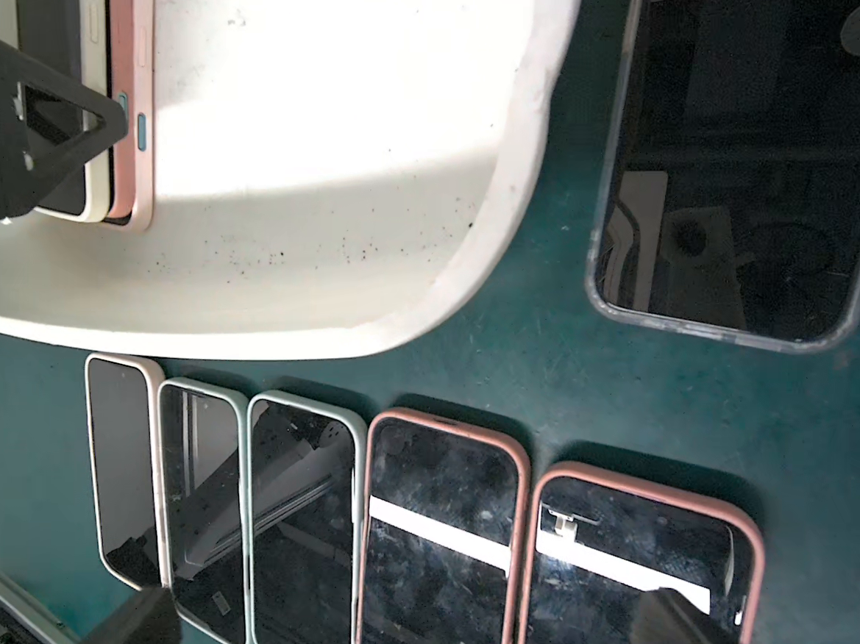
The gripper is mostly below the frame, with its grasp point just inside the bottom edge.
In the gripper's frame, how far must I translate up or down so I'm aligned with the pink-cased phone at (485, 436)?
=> down 1.4 in
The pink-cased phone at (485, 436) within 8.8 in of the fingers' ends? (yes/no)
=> yes
